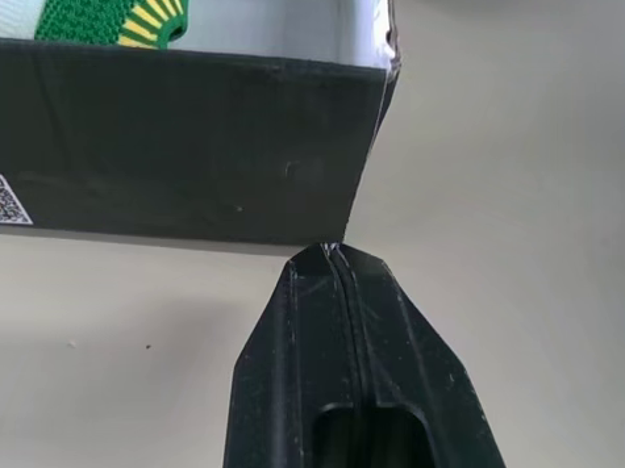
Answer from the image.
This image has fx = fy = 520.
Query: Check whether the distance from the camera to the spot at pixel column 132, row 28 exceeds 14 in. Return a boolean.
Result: False
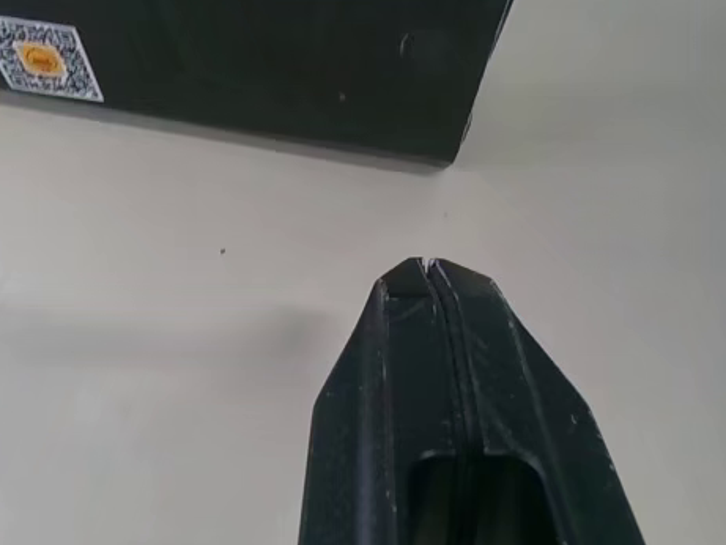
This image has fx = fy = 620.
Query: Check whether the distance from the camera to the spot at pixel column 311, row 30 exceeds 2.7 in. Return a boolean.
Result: True
